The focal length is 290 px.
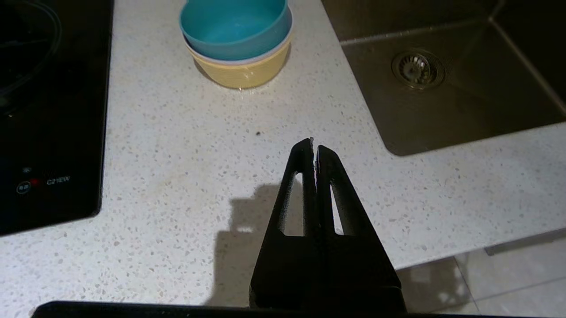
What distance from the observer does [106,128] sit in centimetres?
31.3

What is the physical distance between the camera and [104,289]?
24.3cm

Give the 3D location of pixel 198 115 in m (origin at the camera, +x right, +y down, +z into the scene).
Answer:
(-0.094, -0.054, 0.316)

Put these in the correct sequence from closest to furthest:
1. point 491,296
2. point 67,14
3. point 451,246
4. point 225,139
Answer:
point 451,246, point 225,139, point 67,14, point 491,296

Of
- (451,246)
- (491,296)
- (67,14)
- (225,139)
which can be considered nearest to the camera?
(451,246)

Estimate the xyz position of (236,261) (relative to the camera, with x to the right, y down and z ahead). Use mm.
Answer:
(-41, 85, 249)

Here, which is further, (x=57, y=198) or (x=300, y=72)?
(x=300, y=72)

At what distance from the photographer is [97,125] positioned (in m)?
0.309

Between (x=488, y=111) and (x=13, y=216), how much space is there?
0.740m

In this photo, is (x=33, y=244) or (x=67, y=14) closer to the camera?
(x=33, y=244)

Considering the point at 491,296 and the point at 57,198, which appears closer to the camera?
the point at 57,198

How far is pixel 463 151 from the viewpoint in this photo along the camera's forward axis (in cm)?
28.3

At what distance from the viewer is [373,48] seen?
2.120ft

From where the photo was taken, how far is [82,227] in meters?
0.266

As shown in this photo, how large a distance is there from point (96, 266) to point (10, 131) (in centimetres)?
18.9

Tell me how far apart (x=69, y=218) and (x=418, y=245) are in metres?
0.317

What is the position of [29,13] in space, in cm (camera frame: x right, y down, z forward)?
(-34.8, -20.7, 38.8)

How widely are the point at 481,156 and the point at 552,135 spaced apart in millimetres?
83

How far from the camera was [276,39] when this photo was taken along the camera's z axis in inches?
11.51

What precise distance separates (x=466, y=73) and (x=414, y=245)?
20.84 inches

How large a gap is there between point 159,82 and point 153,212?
6.30 inches

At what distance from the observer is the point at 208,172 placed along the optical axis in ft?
0.942

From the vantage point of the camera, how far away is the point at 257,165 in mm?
288
